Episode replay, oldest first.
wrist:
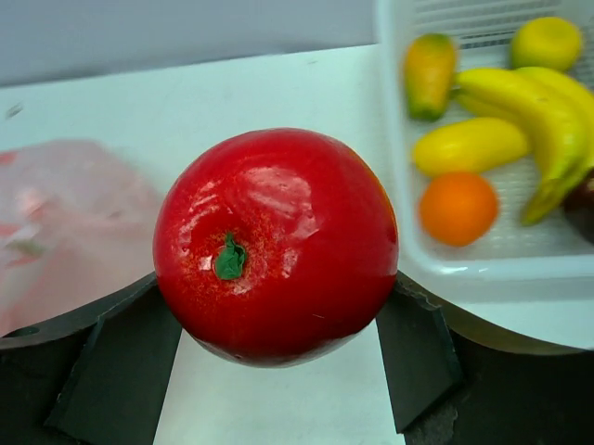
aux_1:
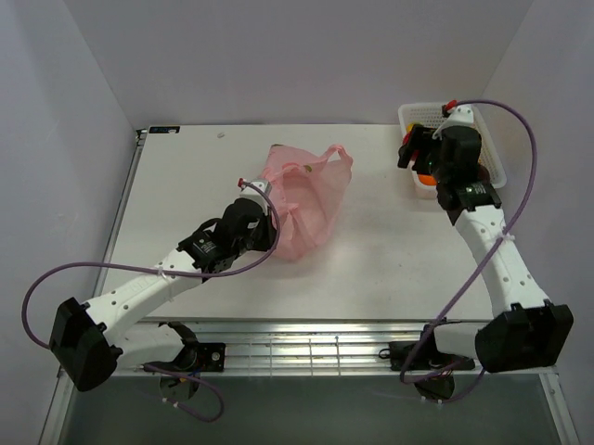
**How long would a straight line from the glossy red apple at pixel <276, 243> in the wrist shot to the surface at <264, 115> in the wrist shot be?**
about 45.0 cm

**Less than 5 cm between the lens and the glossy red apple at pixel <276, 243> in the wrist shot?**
no

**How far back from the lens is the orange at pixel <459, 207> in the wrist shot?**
about 34.6 cm

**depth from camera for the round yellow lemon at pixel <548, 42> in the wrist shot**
about 38.7 cm

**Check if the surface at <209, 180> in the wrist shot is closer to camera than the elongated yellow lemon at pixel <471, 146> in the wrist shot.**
yes

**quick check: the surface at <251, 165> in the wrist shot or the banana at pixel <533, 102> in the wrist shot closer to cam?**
the surface at <251, 165> in the wrist shot

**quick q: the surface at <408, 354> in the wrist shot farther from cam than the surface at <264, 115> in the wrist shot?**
no

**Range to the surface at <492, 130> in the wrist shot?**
about 38.1 cm

